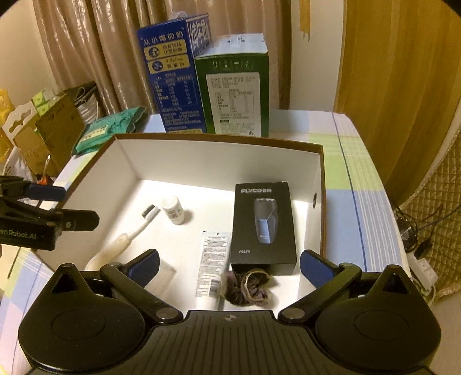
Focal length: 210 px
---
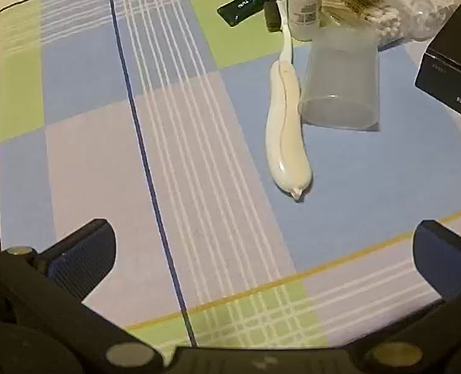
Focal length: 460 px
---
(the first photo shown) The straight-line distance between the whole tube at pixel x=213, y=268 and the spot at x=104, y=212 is 8.6 inches.
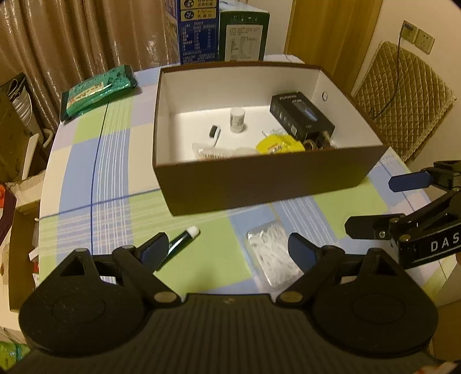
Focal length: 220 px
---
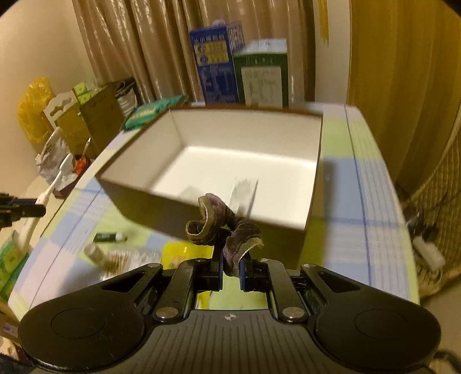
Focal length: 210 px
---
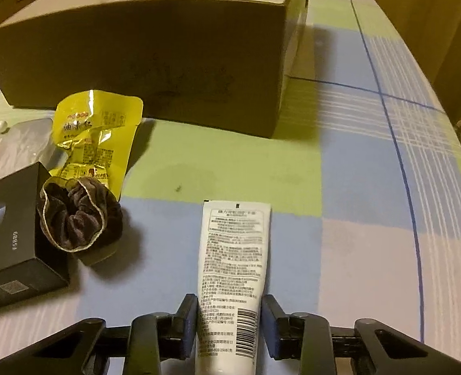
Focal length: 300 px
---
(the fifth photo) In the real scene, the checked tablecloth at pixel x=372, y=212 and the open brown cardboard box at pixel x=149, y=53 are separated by 8.1 inches, point to point.
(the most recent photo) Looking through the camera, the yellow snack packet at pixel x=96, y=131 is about 9.0 inches away.
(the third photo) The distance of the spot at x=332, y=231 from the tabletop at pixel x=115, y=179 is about 14.8 inches.
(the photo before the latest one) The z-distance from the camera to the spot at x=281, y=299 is 2.5 inches.
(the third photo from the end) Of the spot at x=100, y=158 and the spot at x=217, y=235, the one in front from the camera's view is the spot at x=217, y=235.
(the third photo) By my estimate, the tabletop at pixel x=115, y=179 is 13.5 inches from the camera.
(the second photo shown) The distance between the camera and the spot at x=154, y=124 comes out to 13.2 inches.
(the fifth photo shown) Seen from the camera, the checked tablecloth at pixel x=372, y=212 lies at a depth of 8.2 inches.
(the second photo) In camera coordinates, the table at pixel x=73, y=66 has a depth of 14.6 inches.
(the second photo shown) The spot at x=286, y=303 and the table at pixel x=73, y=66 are 10.4 inches apart.
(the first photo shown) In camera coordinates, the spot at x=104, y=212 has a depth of 13.2 inches.
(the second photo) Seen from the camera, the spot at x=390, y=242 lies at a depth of 10.8 inches.
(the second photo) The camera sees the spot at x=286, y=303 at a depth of 10.6 inches.
